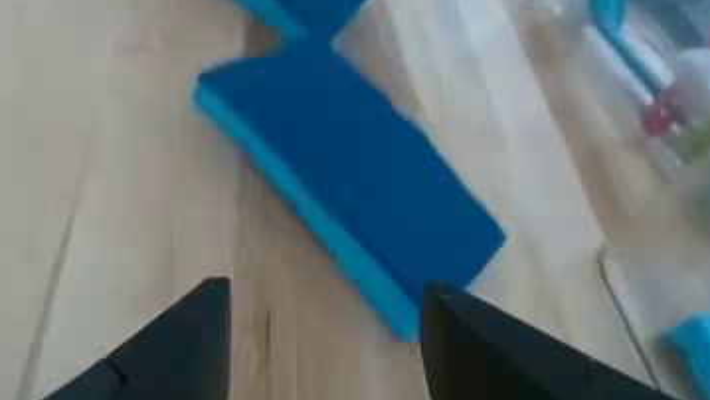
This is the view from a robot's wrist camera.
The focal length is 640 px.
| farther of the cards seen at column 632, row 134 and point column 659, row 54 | Not in this picture. |
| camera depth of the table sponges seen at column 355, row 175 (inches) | 8 |
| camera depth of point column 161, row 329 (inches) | 3 |
